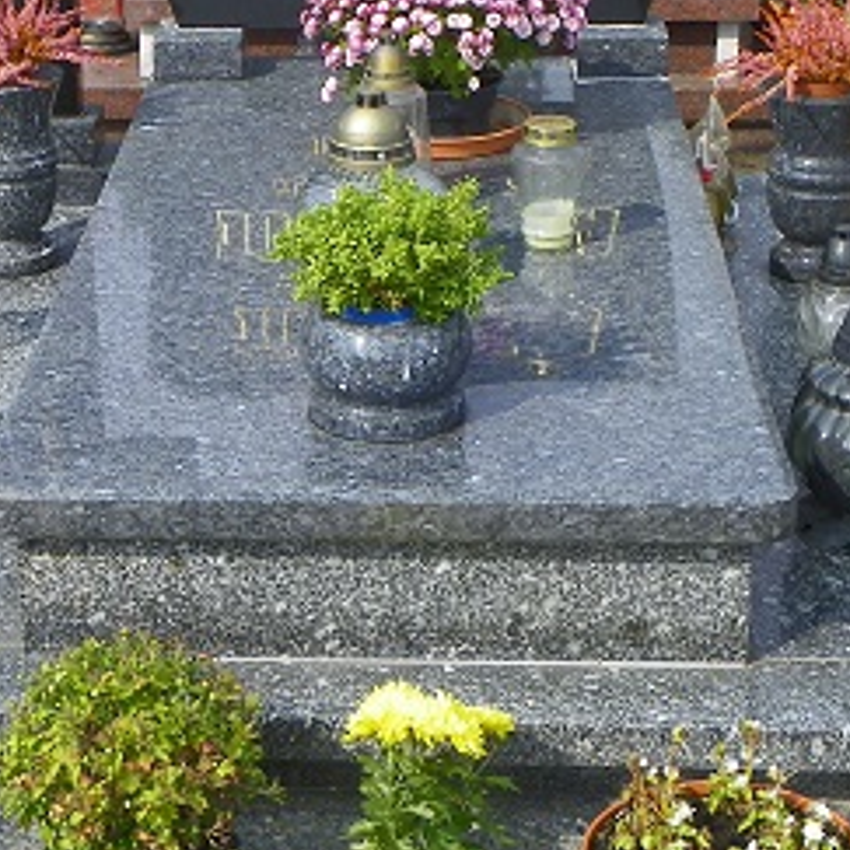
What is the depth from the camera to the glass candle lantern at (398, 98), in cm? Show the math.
Edge pixels: (371, 54), (429, 160)
Real size across the view ≈ 19.4 cm
Size in the image = √((429 − 371)² + (160 − 54)²) = 121 px
Focal length ≈ 2580 px
Depth = focal length × real size ÷ size in the image = 2580 × 19.4 ÷ 121 = 413.7 cm
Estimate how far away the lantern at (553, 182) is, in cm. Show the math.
Edge pixels: (550, 112), (542, 252)
Real size across the view ≈ 21.3 cm
Size in the image = √((550 − 542)² + (252 − 112)²) = 140 px
Depth = focal length × real size ÷ size in the image = 2580 × 21.3 ÷ 140 = 392.5 cm
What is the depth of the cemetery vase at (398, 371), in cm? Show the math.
Edge pixels: (304, 363), (469, 363)
Real size across the view ≈ 21.2 cm
Size in the image = 469 − 304 = 165 px
Depth = focal length × real size ÷ size in the image = 2580 × 21.2 ÷ 165 = 331.5 cm
